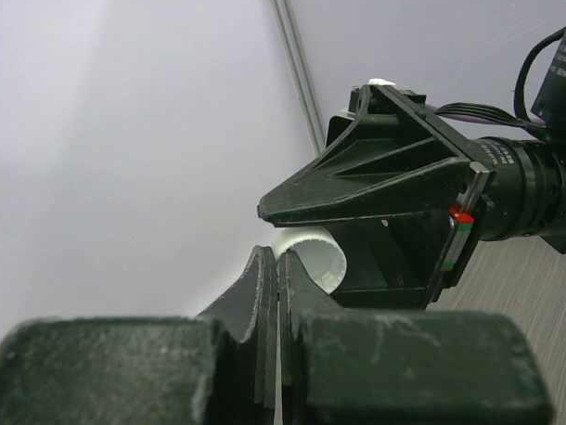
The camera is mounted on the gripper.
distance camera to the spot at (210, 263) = 31 in
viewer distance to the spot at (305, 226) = 6 in
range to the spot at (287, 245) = 6 in
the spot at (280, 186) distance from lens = 6 in
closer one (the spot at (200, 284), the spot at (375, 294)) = the spot at (375, 294)
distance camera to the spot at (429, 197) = 6 in
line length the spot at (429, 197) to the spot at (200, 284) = 27 in
